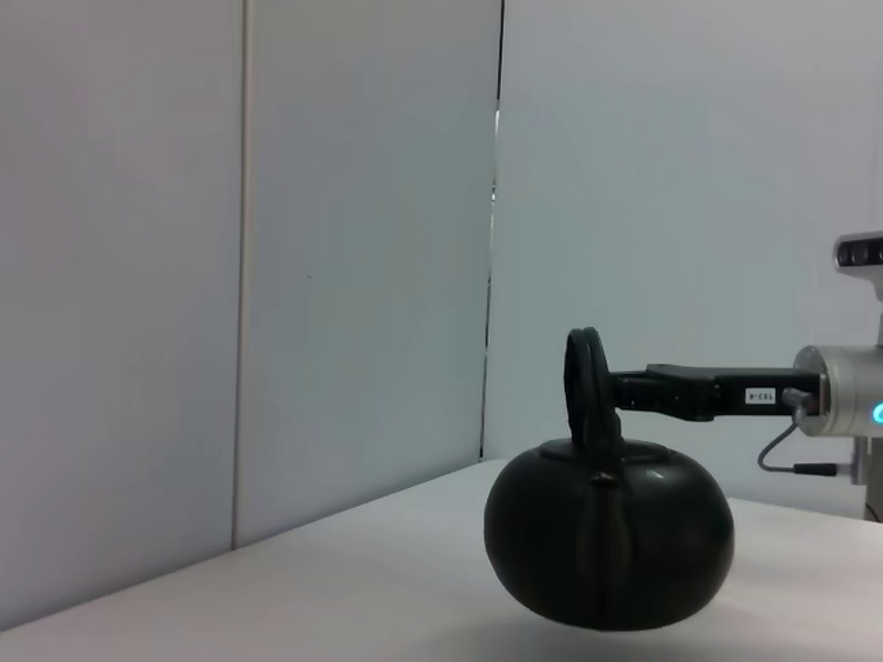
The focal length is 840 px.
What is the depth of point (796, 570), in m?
0.640
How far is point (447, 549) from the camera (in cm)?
66.2
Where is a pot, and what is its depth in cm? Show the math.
Pixel: (609, 537)
Endpoints: (499, 578), (664, 448)
Span in pixels = √((664 - 499)² + (578 - 448)²) = 210 px
True span ≈ 10.9 cm
Depth = focal length · true span / span in pixels = 840 · 10.9 / 210 = 43.6 cm
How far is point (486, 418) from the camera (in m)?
1.002
